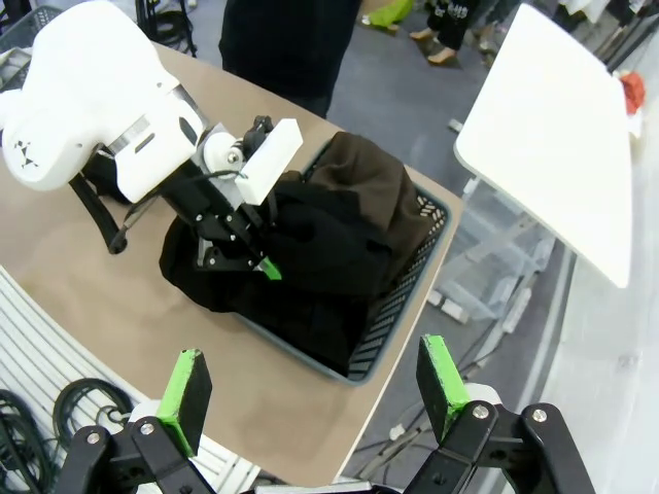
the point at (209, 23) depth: 2.00 metres.
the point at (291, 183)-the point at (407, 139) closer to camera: The point at (291, 183).
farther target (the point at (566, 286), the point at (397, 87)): The point at (397, 87).
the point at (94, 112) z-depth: 0.25 metres.
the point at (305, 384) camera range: 0.54 metres.
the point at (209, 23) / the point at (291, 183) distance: 2.22 metres.
